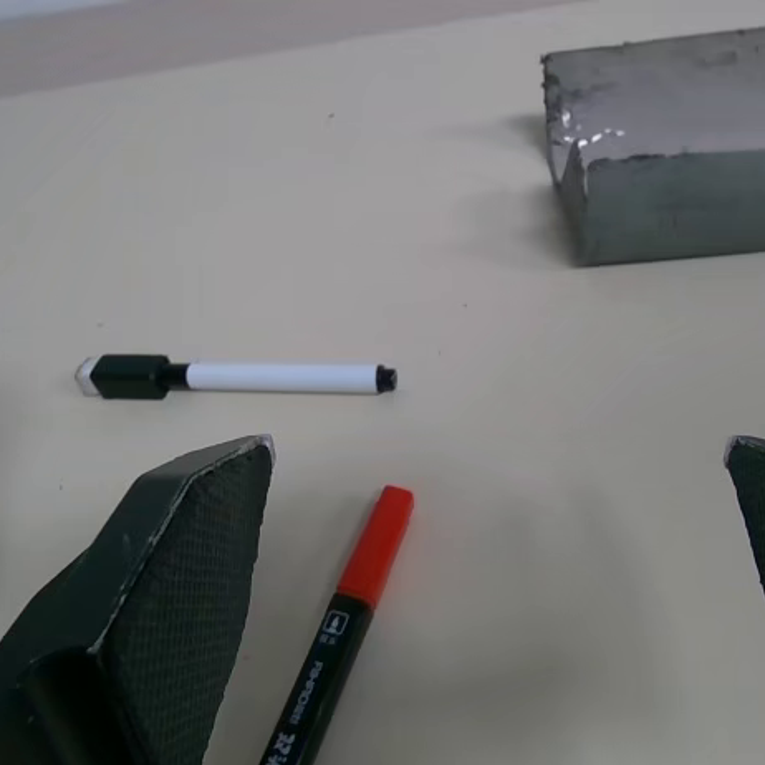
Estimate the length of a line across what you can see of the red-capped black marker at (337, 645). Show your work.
Real span ≈ 1.1 cm
Edges: (315, 636), (356, 654)
Apparent span = sqrt((356 - 315)^2 + (654 - 636)^2) = 45 px
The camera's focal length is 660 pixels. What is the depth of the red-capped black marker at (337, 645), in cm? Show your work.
Depth = focal length * real span / apparent span = 660 * 1.1 / 45 = 16.1 cm
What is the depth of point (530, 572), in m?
0.165
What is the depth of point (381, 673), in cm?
15.4
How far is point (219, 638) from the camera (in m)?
0.079
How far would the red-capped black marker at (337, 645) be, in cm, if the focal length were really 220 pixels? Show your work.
Depth = focal length * real span / apparent span = 220 * 1.1 / 45 = 5.4 cm
